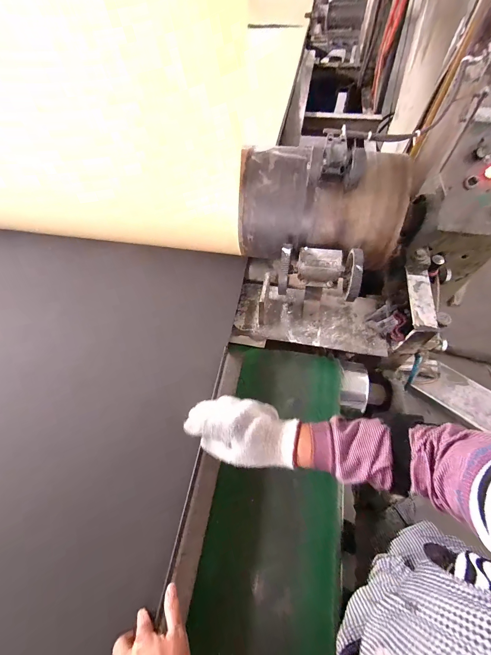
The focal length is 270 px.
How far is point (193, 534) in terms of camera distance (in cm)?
45.1

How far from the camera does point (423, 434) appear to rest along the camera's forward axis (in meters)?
0.320

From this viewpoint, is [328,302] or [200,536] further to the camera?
[328,302]

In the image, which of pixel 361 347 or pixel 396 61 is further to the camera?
pixel 396 61

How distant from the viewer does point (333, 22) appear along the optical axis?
5.123ft

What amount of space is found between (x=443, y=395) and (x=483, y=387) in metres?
0.197

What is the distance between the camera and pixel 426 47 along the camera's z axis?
80.0cm

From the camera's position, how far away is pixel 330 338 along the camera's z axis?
0.631m

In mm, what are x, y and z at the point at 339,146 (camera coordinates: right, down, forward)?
(163, -313, 474)

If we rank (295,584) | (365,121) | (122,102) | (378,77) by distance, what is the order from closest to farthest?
(295,584) < (122,102) < (365,121) < (378,77)

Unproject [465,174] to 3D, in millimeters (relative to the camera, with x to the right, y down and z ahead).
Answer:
(559, -388, 696)

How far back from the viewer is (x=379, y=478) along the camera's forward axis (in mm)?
330

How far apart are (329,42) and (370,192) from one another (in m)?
1.844

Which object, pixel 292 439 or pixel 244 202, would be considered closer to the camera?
pixel 292 439

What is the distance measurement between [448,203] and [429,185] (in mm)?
132

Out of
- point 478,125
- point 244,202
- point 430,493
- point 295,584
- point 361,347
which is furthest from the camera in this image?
point 478,125

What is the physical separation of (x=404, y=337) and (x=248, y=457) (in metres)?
0.409

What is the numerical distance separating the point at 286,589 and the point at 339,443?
0.275 meters

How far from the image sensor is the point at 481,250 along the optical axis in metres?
0.732

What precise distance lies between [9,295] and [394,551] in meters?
1.476

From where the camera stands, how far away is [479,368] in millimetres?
1279

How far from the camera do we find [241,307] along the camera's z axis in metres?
0.689

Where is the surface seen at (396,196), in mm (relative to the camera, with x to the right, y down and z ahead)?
(276, -238, 500)
